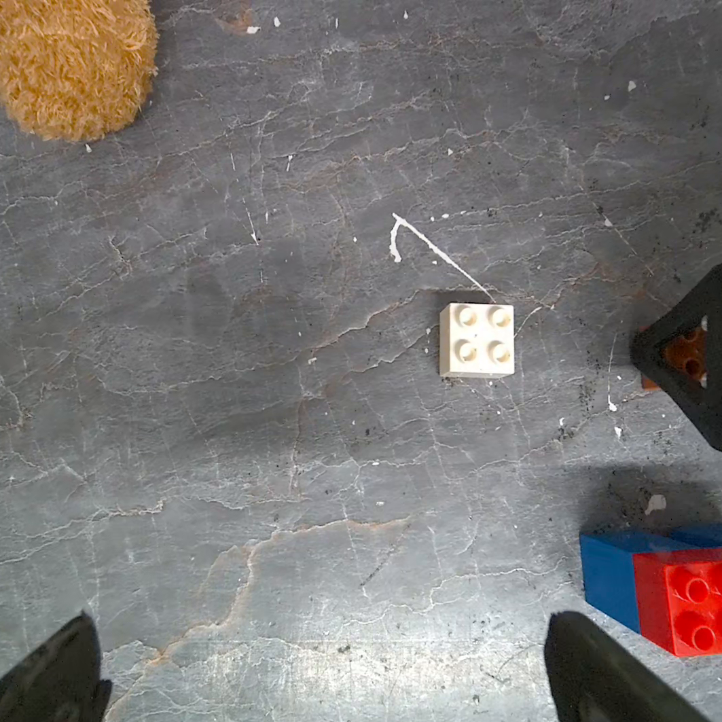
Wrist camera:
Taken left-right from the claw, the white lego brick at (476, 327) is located 7.1 centimeters right.
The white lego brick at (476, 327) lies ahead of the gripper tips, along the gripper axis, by 14.6 centimeters.
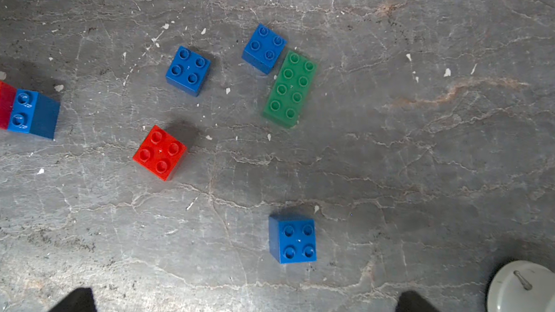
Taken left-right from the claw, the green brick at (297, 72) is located 4.4 centimeters right.
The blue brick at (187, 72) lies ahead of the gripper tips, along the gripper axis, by 21.2 centimeters.
